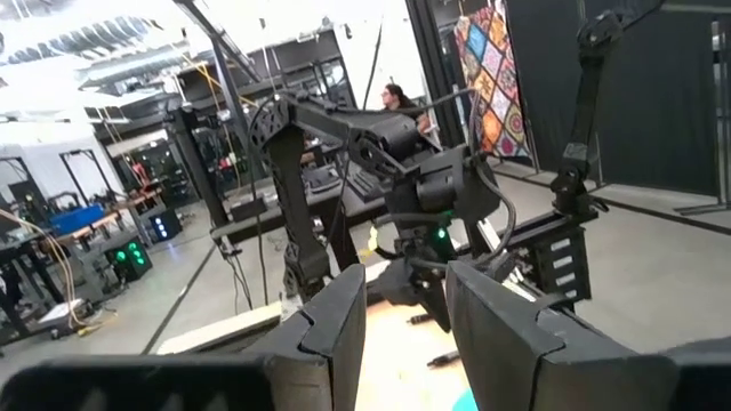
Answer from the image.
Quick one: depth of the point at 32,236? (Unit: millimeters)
Close to 3515 millimeters.
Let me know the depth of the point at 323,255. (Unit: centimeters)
Close to 73.5 centimeters.
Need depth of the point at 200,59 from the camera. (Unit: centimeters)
About 476.9 centimeters from the camera.
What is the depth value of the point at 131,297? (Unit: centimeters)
Around 380.4 centimeters.
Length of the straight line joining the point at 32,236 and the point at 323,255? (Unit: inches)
165.2 inches or so.
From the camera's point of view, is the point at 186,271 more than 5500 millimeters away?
no
